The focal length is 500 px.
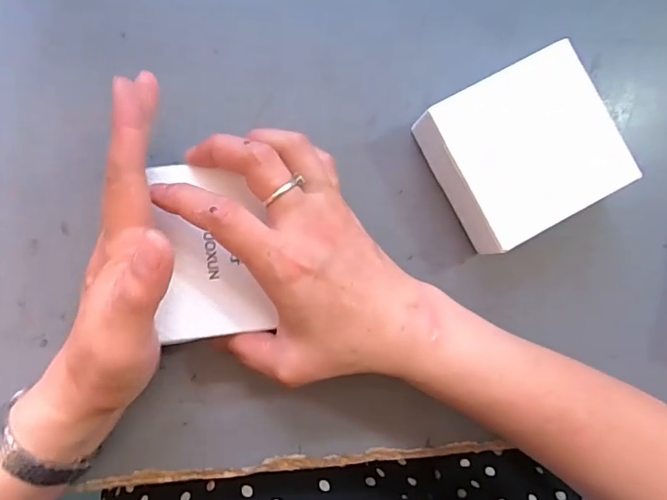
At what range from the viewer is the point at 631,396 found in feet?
0.868

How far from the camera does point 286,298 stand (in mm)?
234

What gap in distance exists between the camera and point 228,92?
1.013 feet

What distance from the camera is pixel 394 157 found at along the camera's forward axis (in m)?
0.311

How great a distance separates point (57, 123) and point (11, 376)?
150 millimetres

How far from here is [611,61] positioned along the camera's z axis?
1.079 feet

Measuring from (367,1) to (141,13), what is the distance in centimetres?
14.0

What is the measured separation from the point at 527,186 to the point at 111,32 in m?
0.261

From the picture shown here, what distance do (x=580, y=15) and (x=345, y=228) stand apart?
8.54 inches

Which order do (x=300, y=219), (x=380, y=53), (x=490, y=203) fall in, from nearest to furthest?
(x=300, y=219), (x=490, y=203), (x=380, y=53)

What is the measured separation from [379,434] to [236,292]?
5.11 inches

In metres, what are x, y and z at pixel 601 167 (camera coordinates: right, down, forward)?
(0.148, -0.046, 0.288)

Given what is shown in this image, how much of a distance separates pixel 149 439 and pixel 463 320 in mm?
193

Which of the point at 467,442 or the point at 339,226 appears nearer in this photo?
the point at 339,226

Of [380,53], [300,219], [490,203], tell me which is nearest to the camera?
[300,219]

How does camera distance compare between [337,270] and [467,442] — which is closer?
[337,270]

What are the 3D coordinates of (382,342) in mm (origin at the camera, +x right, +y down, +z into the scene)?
(23, 45, 245)

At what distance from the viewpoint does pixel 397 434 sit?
31.1 cm

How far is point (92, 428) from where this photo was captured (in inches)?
9.30

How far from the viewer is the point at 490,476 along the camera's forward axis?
420 mm

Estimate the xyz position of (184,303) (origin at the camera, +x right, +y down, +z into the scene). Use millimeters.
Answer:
(-78, 28, 255)

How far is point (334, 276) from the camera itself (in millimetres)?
240

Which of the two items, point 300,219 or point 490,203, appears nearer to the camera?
point 300,219
